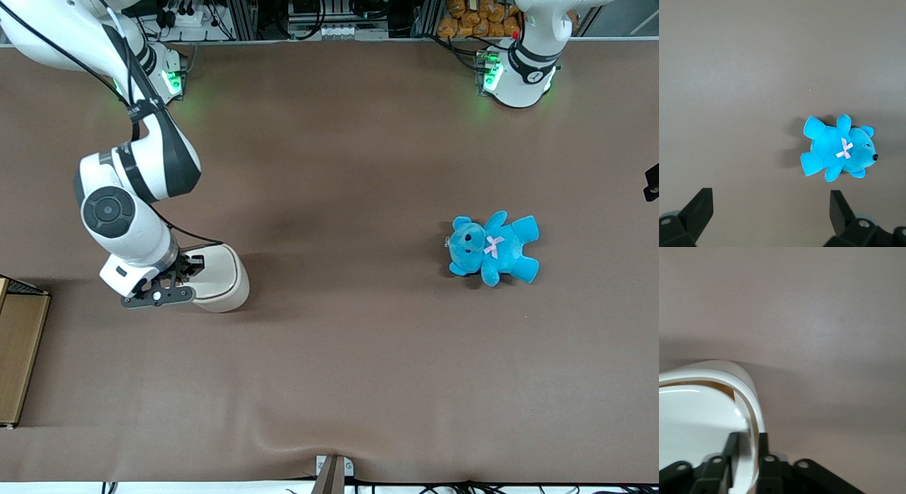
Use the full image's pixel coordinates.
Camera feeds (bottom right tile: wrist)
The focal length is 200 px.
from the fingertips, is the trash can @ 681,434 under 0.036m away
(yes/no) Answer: no
